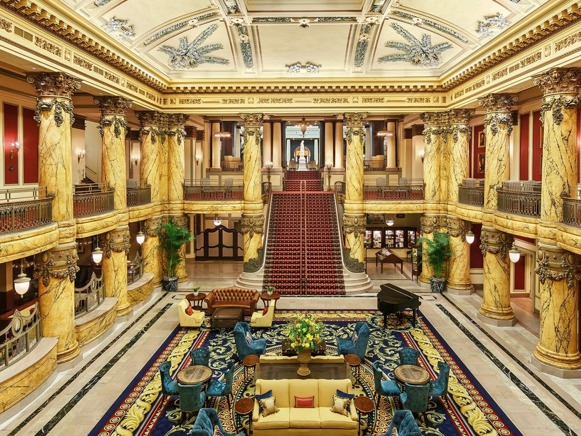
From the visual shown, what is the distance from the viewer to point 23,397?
875 cm

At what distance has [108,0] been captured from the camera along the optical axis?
374 inches

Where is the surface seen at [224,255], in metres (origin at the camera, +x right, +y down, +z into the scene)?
(-3.45, 1.89, 22.54)

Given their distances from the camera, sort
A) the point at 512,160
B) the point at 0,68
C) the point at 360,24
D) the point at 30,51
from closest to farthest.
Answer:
1. the point at 30,51
2. the point at 0,68
3. the point at 360,24
4. the point at 512,160

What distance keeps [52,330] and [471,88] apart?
13661 millimetres

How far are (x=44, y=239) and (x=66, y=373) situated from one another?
10.6ft

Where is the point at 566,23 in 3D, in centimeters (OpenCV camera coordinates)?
(581, -407, 799)

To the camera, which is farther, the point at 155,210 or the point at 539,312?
the point at 155,210

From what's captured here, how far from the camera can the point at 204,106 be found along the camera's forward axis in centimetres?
1582

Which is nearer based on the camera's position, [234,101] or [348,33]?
[348,33]

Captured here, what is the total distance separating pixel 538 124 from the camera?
12479 millimetres

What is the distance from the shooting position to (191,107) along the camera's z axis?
15.9m

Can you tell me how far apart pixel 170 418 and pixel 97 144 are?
14.6m

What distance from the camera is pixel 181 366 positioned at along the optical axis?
10.4m

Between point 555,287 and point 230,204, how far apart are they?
11.4 metres

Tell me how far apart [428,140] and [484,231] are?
4.83 metres

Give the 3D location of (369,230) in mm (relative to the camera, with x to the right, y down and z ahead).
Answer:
(4017, 540, 20602)

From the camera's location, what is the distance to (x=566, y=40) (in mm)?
8090

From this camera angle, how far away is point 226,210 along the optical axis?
16599 mm

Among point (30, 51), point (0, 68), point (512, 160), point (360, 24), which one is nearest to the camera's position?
point (30, 51)

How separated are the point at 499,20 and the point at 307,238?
10.7m

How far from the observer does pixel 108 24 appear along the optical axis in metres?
10.6
